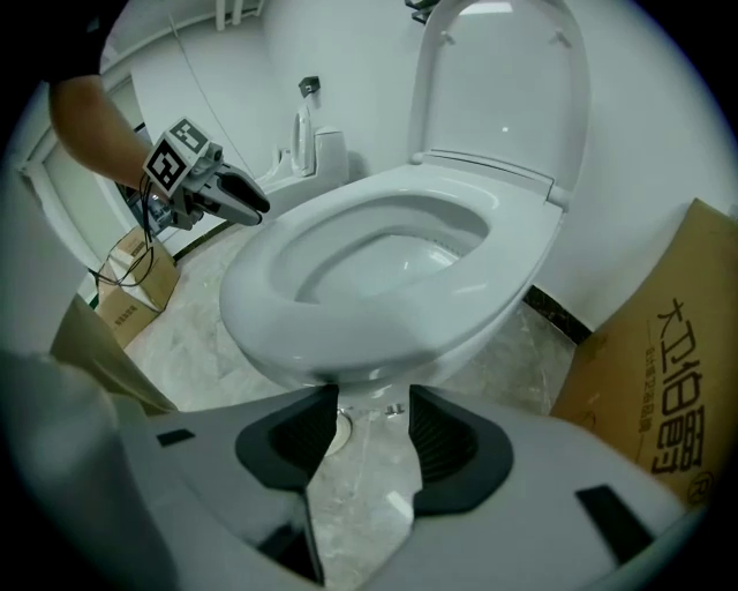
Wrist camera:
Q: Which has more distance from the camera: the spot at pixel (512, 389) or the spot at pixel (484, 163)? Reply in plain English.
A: Farther: the spot at pixel (512, 389)
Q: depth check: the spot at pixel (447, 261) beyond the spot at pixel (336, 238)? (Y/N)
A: Y
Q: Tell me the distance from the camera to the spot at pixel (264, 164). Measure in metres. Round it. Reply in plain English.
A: It's 1.63 meters away.
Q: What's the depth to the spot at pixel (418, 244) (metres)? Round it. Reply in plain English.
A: Looks like 0.41 meters.
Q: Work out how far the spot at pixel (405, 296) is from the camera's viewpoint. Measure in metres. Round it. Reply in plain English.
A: The spot at pixel (405, 296) sits about 0.11 meters away.
